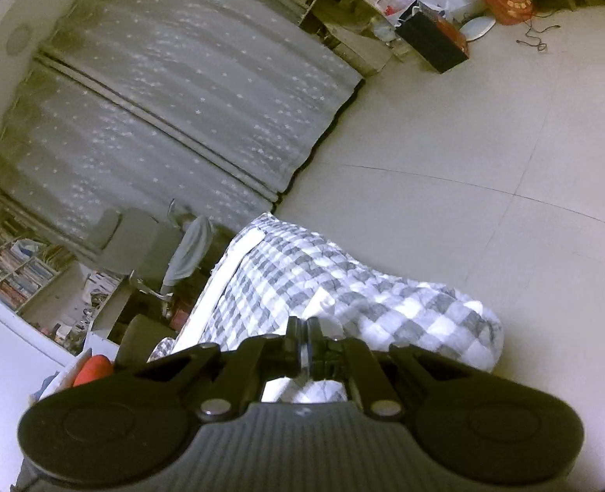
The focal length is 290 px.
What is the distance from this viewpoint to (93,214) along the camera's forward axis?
1710 millimetres

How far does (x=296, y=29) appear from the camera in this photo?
5.360 feet

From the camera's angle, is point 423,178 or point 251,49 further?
point 251,49

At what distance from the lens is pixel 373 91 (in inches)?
64.66

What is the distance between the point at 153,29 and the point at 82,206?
137.7 centimetres

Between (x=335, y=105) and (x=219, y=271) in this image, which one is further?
(x=335, y=105)

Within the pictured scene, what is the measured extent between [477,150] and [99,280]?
92.15 inches

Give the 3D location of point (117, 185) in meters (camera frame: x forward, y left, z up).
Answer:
(1.698, 1.285, 0.430)

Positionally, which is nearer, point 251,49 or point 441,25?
point 441,25

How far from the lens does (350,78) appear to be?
5.957ft

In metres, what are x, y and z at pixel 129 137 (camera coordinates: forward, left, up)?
(1.609, 1.160, 0.740)

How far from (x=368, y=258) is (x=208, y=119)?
1445mm

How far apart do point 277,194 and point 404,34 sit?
1.335m

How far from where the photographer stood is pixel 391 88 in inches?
55.40

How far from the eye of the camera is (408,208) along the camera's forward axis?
0.801m

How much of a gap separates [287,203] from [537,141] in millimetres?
1507

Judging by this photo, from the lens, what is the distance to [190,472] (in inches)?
1.38

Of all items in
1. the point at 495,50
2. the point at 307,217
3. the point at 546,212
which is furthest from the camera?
the point at 307,217

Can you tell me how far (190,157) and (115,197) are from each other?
2.057 ft

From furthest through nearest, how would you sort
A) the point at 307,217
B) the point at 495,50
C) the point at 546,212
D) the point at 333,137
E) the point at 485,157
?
the point at 333,137, the point at 307,217, the point at 495,50, the point at 485,157, the point at 546,212

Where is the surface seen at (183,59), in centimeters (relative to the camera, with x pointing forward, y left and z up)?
(153.2, 79.2, 125.3)

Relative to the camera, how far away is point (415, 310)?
0.164m

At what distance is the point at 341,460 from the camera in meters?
0.040
